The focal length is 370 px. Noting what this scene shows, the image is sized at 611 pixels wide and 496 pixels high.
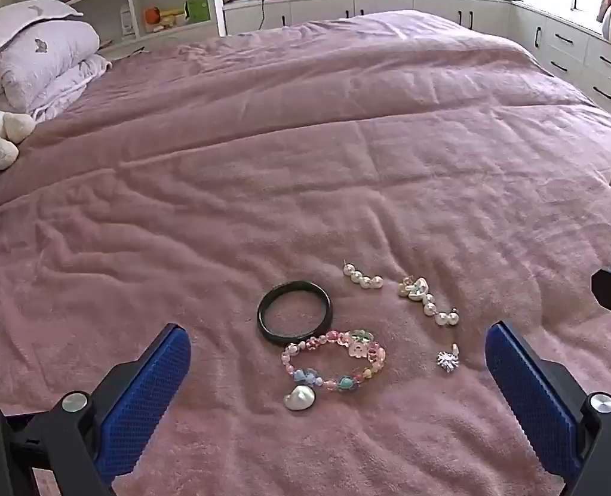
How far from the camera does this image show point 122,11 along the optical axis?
1.28 metres

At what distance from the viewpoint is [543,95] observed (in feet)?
2.12

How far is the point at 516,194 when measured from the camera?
42.8cm

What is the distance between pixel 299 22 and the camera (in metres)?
1.69

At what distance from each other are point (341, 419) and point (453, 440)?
0.09m

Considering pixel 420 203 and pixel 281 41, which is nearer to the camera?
pixel 420 203

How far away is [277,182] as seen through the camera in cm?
51.1

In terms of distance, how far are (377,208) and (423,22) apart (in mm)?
1058

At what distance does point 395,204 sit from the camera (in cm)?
44.5

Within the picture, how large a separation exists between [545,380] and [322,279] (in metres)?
0.31

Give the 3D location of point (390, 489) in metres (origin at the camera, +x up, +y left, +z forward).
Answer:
(-0.166, -0.054, 0.207)

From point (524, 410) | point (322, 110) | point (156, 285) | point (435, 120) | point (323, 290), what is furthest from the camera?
point (322, 110)

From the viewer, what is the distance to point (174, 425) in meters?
0.27

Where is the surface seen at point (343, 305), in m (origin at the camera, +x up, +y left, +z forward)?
(-0.056, -0.036, 0.353)

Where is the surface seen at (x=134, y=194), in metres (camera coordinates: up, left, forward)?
(0.084, 0.284, 0.554)

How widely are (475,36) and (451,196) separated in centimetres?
70.5

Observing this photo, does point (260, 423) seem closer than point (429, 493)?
No

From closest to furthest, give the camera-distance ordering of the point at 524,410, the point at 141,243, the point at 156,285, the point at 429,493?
1. the point at 524,410
2. the point at 429,493
3. the point at 156,285
4. the point at 141,243

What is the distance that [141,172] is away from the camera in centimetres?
58.7

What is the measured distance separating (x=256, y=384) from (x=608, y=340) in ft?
1.11

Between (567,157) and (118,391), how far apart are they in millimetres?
637

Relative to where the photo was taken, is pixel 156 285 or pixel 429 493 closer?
pixel 429 493

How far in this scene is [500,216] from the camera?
404mm
